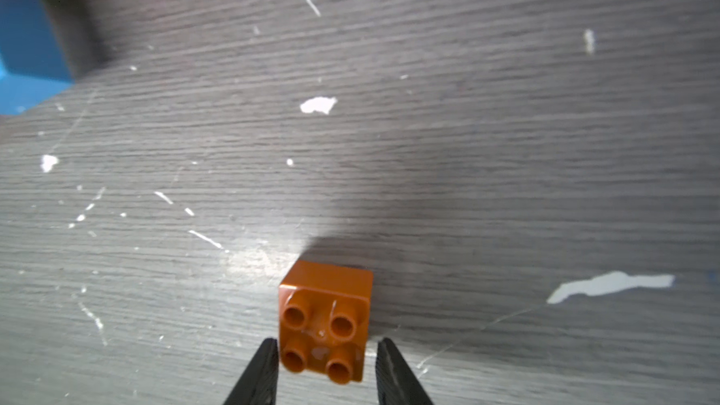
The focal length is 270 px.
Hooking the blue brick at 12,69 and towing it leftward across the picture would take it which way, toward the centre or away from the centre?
Away from the centre.
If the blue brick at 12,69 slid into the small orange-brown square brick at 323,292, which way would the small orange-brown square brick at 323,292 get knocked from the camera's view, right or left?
Right.
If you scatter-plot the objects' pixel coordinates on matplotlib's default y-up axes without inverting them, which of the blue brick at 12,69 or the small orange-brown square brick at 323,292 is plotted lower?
The blue brick.
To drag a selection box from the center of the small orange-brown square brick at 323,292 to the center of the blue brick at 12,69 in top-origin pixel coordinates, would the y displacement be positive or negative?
Negative.
